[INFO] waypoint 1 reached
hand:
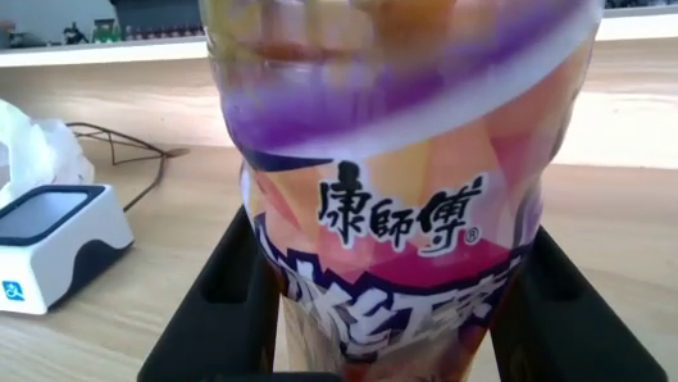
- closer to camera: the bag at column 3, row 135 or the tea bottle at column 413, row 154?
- the tea bottle
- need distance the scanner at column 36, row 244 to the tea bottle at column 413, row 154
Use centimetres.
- 37.1 cm
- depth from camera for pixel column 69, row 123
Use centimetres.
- 82.8 cm
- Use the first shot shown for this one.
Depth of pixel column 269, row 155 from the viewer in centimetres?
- 6.8 cm
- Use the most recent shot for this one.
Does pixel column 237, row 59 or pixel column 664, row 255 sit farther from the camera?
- pixel column 664, row 255
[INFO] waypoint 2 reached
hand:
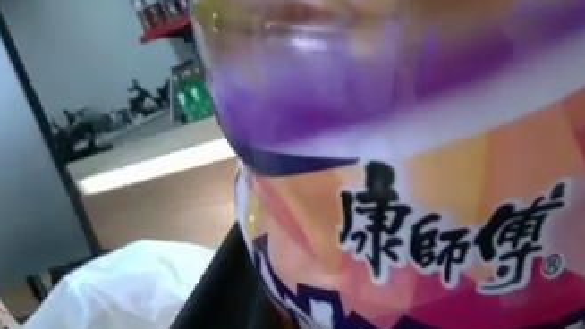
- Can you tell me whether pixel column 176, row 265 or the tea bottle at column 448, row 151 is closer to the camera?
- the tea bottle at column 448, row 151
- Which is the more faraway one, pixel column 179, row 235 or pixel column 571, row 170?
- pixel column 179, row 235
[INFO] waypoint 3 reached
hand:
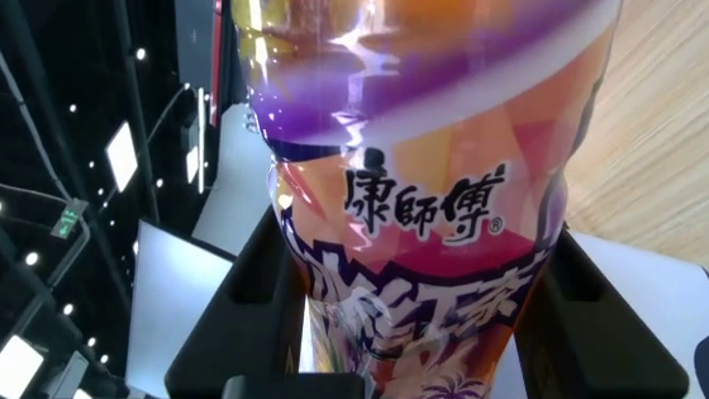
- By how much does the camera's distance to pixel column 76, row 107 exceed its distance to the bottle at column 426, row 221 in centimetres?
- 293.8 cm
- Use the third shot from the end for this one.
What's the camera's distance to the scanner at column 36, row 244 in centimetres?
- 33.3 cm
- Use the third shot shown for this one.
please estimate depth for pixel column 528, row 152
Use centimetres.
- 6.3 cm
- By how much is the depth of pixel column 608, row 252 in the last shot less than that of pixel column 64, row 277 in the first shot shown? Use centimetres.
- 20.8 cm
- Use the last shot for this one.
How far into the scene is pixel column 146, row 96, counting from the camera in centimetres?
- 360.9 cm
